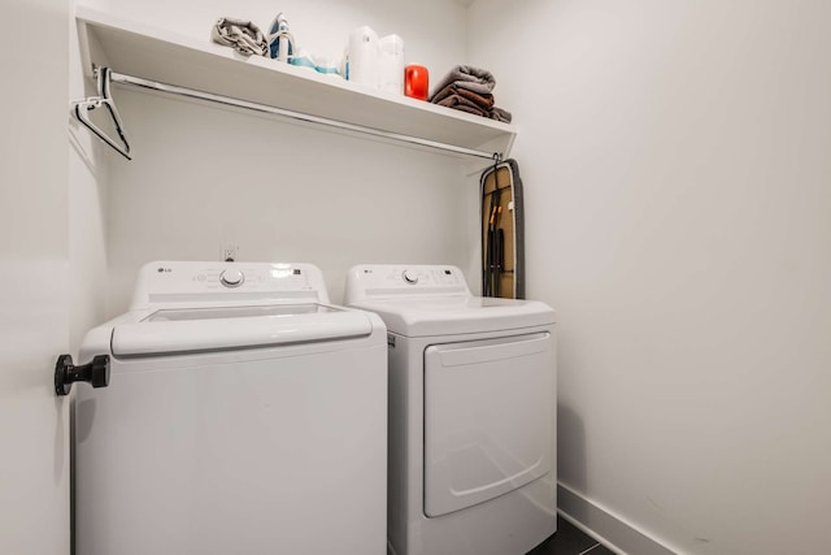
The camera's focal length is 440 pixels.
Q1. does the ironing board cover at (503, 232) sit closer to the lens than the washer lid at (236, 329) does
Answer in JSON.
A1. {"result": false}

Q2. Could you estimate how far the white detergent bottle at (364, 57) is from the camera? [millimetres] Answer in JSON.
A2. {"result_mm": 1631}

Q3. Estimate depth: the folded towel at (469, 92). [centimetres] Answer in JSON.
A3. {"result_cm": 171.8}

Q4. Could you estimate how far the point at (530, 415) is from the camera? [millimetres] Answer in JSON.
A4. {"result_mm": 1355}

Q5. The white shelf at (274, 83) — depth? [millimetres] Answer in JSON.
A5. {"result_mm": 1483}

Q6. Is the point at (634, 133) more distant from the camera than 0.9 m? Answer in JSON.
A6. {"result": true}

